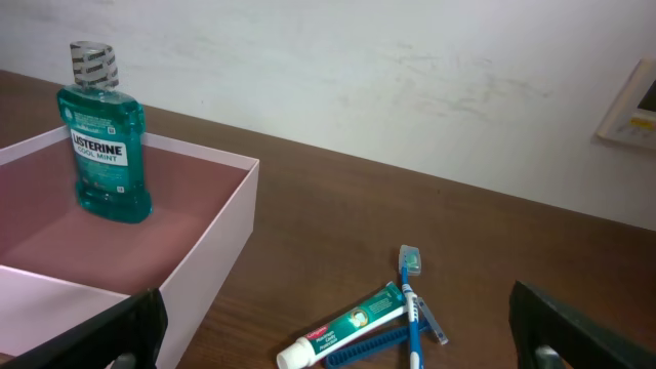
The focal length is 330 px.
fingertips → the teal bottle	29.6cm
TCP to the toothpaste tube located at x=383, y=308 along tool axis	16.1cm
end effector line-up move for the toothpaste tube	5.3cm right / 16.1cm down
